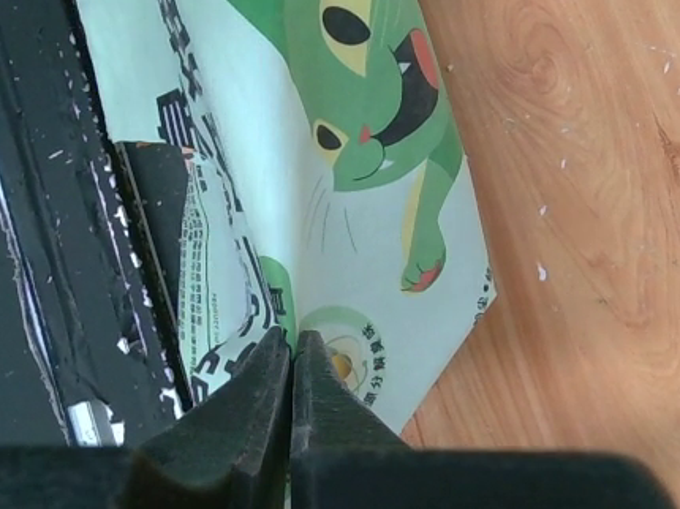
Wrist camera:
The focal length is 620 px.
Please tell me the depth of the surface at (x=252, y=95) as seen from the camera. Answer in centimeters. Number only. 12.1
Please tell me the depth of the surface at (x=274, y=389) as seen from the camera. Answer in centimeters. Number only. 10.3
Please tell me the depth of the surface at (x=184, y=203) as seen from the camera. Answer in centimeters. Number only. 31.1
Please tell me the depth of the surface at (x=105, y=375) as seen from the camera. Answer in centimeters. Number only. 30.0
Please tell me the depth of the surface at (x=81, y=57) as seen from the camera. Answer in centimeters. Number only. 31.3
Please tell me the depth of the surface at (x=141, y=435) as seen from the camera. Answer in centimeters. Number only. 29.5
